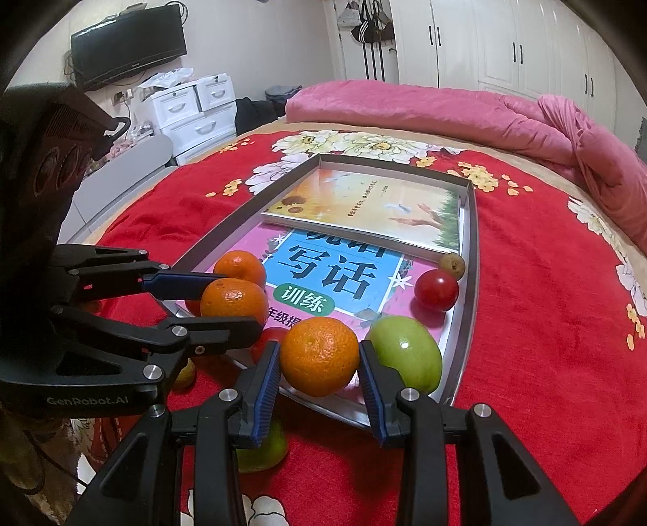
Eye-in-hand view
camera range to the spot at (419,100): 20.3 inches
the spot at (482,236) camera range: 8.5 inches
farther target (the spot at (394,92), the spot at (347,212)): the spot at (394,92)
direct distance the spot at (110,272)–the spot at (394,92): 32.0 inches
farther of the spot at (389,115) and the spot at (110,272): the spot at (389,115)
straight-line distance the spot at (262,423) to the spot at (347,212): 8.7 inches
